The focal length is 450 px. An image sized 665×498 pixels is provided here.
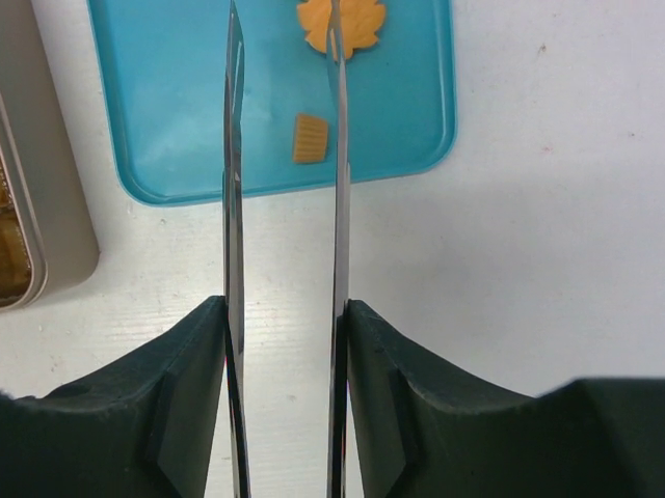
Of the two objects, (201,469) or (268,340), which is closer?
(201,469)

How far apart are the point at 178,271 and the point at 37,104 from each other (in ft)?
0.38

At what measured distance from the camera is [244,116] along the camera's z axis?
0.805 feet

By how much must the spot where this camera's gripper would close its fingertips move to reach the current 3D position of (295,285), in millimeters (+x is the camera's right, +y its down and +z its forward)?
(-5, 3, 113)

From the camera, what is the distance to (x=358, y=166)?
0.828 feet

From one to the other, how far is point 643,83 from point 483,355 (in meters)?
0.17

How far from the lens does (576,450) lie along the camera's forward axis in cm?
3.6

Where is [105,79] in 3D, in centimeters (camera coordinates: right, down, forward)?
(-12.5, -9.3, 23.6)

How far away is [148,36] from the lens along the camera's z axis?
237mm

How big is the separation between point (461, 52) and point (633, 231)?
139mm

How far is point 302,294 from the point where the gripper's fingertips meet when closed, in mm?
114

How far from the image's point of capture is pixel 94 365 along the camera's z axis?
0.26 m

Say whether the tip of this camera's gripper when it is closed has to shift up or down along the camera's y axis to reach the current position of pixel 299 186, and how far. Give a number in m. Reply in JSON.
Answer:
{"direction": "up", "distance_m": 0.053}

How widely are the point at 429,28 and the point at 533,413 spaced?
245 mm

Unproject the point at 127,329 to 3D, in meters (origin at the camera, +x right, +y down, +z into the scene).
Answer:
(-0.123, 0.048, 0.261)

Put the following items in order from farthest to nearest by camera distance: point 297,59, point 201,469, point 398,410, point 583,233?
point 583,233, point 297,59, point 201,469, point 398,410

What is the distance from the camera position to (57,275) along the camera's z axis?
0.692ft

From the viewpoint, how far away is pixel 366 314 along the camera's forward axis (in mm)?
121

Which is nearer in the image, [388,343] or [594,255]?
[388,343]

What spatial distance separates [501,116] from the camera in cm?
25.4

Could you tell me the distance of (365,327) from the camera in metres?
0.11

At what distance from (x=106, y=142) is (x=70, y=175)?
0.090 ft

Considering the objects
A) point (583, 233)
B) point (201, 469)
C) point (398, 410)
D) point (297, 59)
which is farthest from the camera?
point (583, 233)

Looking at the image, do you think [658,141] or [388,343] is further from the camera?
[658,141]

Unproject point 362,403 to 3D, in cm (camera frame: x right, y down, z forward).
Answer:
(0.7, 3.6, 10.7)

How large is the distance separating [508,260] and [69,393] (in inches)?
9.63

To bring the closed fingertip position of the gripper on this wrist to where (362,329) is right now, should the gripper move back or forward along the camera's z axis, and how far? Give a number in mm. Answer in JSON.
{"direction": "back", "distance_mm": 38}
